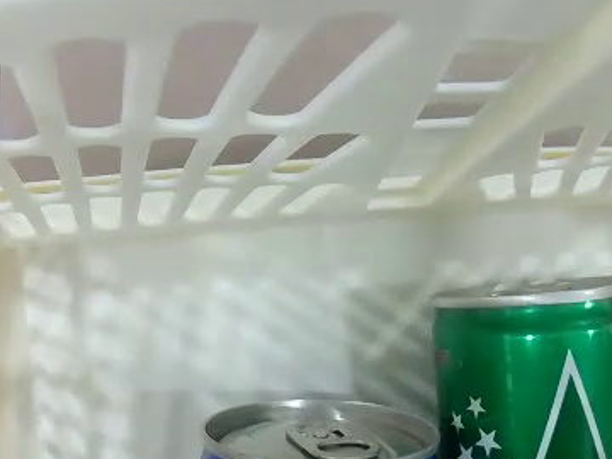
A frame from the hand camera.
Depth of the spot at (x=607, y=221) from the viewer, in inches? 6.1 inches
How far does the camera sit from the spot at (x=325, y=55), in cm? 14.6 centimetres
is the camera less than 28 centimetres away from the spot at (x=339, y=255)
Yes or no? Yes
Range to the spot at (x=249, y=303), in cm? 15.8 centimetres
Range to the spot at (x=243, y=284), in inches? 6.2 inches
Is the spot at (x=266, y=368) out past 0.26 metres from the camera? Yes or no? No
